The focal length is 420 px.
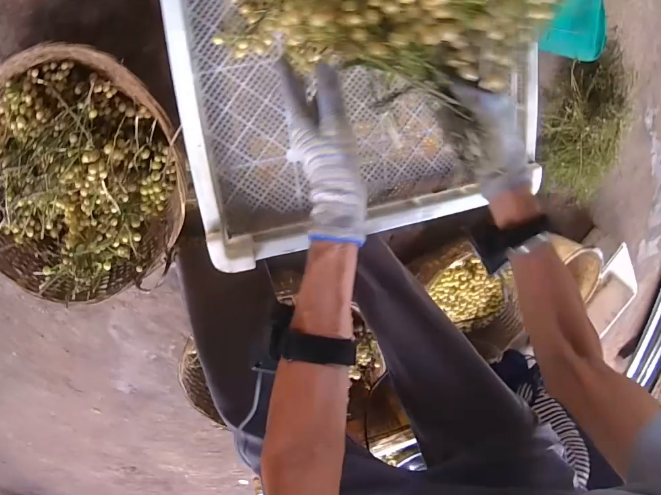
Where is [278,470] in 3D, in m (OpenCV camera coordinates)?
(-0.039, 0.183, 0.300)

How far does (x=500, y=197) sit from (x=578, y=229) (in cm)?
120.4

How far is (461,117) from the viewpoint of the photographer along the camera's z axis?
15.73 inches

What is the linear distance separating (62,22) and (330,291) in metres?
0.799

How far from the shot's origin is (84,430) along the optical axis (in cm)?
115.6

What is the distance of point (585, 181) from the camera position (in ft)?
3.722

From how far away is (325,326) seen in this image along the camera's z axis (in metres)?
0.338

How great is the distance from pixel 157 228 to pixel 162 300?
303mm

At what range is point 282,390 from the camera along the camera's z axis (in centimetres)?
33.3

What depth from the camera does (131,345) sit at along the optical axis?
3.460ft

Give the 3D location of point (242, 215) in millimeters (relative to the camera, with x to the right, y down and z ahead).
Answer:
(-134, -49, 625)

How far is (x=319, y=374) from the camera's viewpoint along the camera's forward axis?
13.05 inches

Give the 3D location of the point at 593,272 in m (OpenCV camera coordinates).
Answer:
(0.953, 0.124, 1.288)

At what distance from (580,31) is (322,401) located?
103.2 cm

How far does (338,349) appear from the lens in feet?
1.150

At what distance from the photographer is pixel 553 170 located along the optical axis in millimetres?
1147
